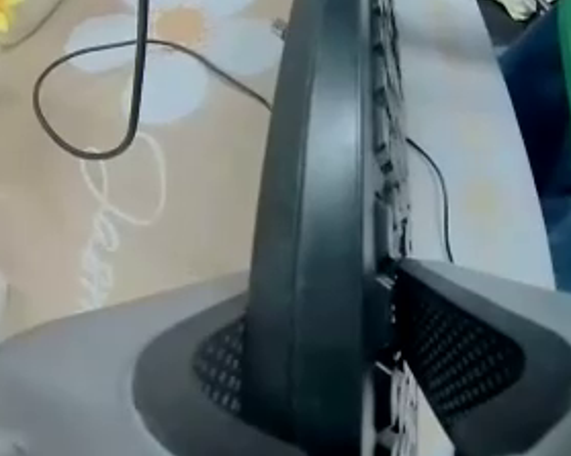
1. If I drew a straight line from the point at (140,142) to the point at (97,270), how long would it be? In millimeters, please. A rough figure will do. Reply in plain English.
Approximately 87 millimetres.
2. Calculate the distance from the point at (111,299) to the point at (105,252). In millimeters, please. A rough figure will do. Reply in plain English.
It comes to 28 millimetres.
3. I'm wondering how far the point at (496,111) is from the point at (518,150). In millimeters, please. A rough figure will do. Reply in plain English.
Looks like 44 millimetres.
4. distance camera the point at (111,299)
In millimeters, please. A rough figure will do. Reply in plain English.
Approximately 194 millimetres.
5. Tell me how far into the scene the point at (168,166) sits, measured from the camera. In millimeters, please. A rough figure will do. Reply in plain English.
Estimated at 208 millimetres.
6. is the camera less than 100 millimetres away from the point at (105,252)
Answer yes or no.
no
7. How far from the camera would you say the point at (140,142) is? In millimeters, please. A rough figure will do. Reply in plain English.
Roughly 208 millimetres.
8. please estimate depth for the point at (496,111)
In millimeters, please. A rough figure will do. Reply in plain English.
About 234 millimetres.
